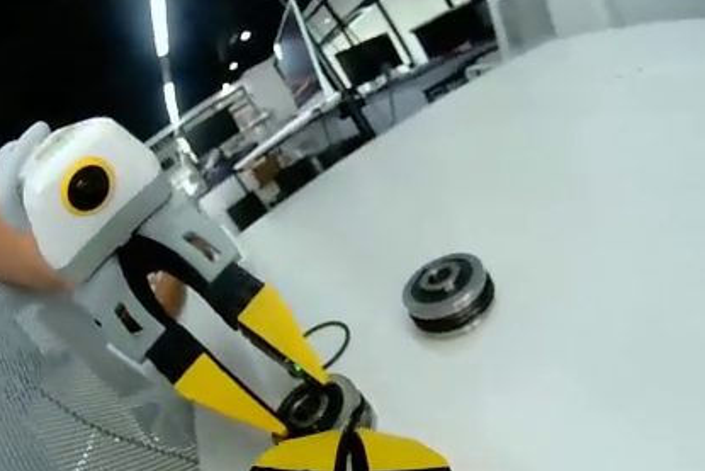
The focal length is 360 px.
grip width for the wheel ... 4.2 cm
